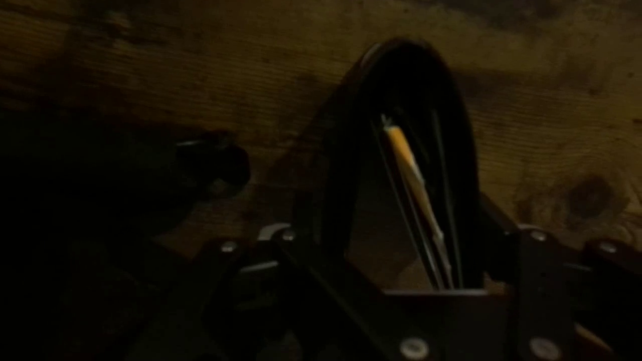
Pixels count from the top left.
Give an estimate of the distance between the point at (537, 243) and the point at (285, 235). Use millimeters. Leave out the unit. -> 81
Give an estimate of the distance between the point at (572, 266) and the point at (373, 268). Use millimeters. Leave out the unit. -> 128
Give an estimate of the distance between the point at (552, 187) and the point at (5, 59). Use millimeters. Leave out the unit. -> 298
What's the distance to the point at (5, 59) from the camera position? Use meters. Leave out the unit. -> 0.182
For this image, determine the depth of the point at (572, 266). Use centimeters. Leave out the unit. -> 10.9
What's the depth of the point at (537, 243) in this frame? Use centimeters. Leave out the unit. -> 11.7
